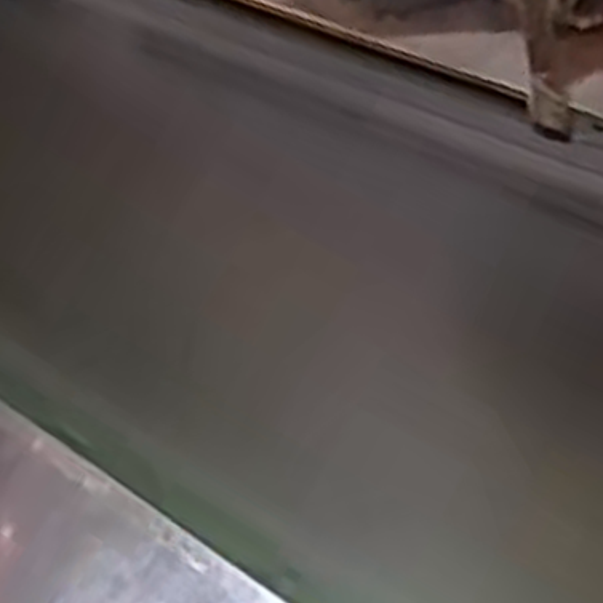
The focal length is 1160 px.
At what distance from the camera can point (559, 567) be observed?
2.865 ft

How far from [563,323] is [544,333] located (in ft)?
0.05

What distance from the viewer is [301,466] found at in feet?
2.97

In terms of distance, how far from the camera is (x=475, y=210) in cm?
90.8

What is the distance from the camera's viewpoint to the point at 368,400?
35.89 inches

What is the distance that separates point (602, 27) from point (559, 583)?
0.45 meters

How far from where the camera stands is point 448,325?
912 mm

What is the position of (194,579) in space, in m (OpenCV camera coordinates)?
(-0.056, 0.145, 0.610)

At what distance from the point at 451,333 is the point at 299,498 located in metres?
0.17

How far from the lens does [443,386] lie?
0.91 meters

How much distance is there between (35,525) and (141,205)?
1.035ft

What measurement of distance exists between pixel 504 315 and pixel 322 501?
198 mm

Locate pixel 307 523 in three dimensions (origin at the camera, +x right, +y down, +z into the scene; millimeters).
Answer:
(4, 168, 894)

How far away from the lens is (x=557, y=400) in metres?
0.90

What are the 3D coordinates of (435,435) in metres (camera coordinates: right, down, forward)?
(0.101, 0.102, 0.905)

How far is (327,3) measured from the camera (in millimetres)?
1077

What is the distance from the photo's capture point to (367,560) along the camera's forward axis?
888mm
